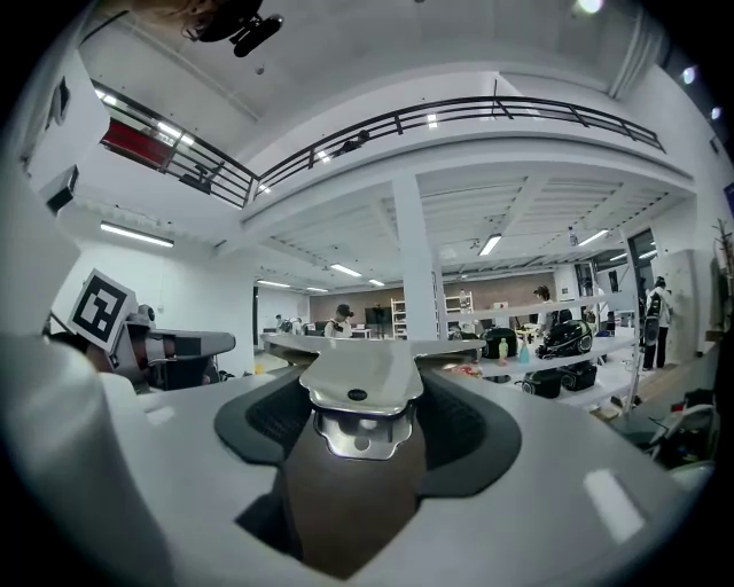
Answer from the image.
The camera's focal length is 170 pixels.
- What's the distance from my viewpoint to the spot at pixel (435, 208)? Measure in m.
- 2.043 m
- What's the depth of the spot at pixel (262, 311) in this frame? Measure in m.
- 4.920 m
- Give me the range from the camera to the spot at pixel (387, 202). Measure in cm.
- 195.1 cm
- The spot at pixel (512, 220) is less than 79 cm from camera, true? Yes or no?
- No
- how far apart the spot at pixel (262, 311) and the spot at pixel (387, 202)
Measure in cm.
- 492.2 cm
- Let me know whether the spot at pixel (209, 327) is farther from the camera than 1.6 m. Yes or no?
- Yes
